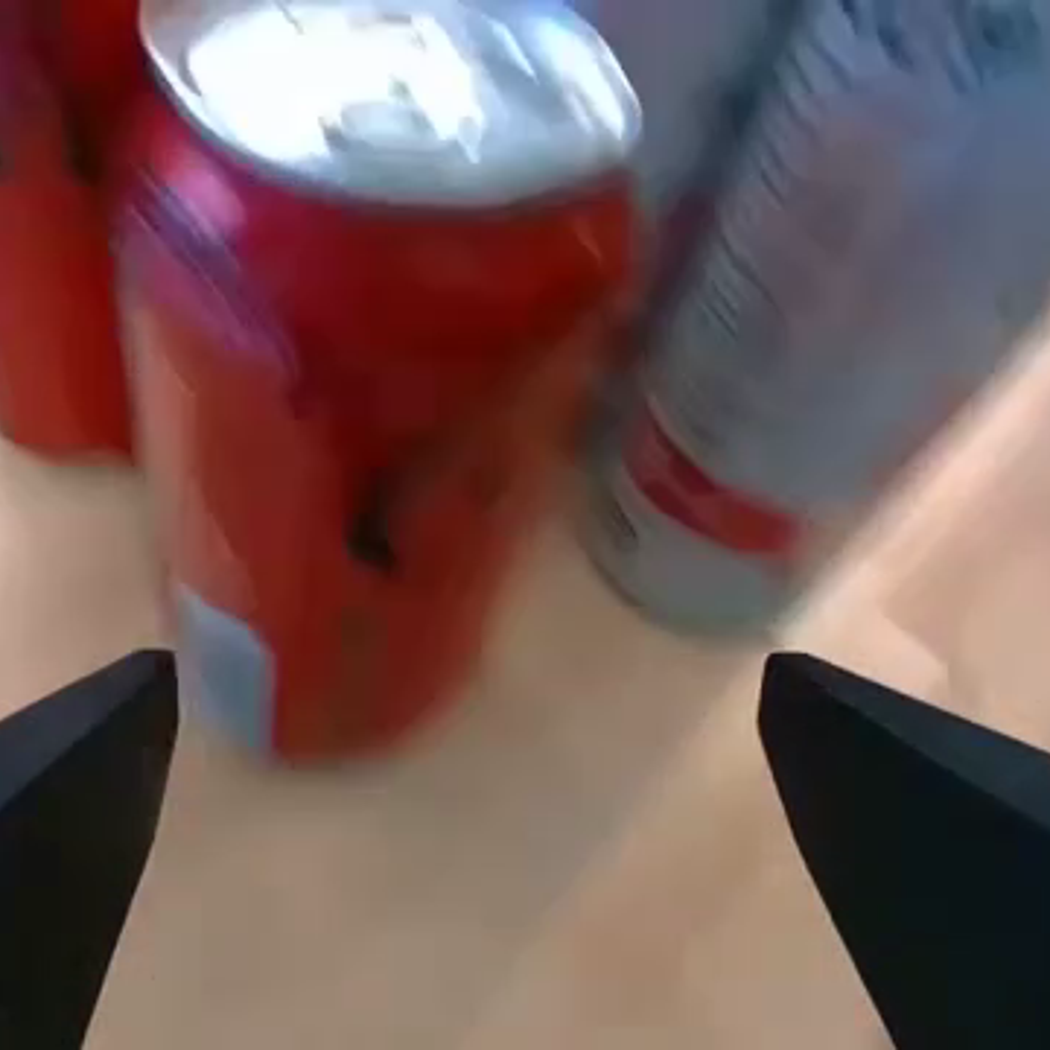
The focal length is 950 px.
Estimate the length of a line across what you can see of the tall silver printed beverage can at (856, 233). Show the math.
True size: about 5.4 cm
Edge pixels: (743, 142), (1005, 352)
Size in the image = sqrt((1005 - 743)^2 + (352 - 142)^2) = 336 px
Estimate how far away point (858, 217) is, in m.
0.140
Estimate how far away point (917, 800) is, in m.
0.080
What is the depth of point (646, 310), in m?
0.202
